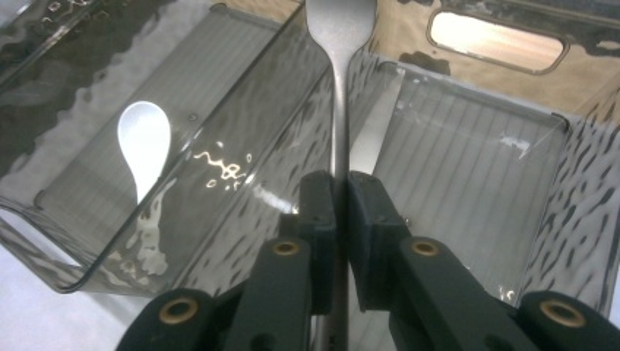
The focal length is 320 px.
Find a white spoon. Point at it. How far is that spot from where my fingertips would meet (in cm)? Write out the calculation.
Where the fingertips would meet: pixel (334, 194), depth ≈ 11.2 cm
White spoon: pixel (142, 123), depth ≈ 25.1 cm
Forward = object depth - fingertip depth = 25.1 - 11.2 = 13.9 cm
Right of the fingertips ≈ -14.1 cm
Down from the fingertips ≈ -4.8 cm
Distance = √(forward² + right² + down²) = √(13.9² + (-14.1)² + (-4.8)²) = 20.4 cm
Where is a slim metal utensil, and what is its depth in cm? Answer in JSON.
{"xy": [341, 18], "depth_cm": 9.5}
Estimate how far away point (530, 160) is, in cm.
22.2
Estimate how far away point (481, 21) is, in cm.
20.8
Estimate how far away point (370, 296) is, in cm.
7.2
